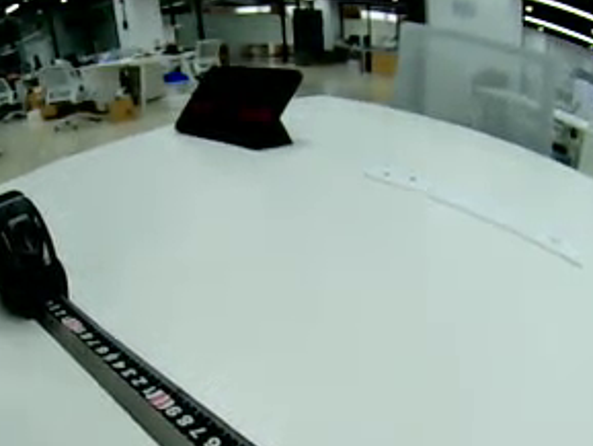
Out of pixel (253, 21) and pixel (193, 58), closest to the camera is pixel (193, 58).
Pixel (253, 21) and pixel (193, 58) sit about one thousand six hundred fifty millimetres from each other.
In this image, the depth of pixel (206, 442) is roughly one hundred seventy-six millimetres.
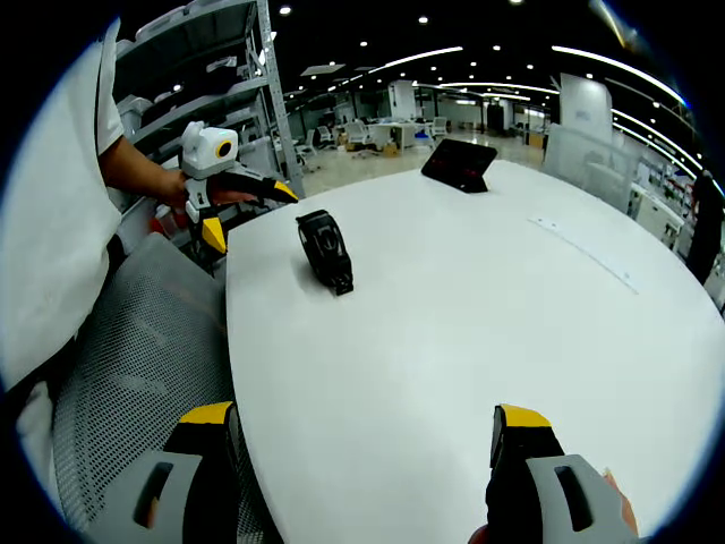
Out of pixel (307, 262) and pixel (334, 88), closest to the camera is pixel (307, 262).
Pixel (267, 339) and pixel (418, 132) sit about five thousand twenty-six millimetres from each other.
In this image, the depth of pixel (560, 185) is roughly five hundred forty-nine millimetres.
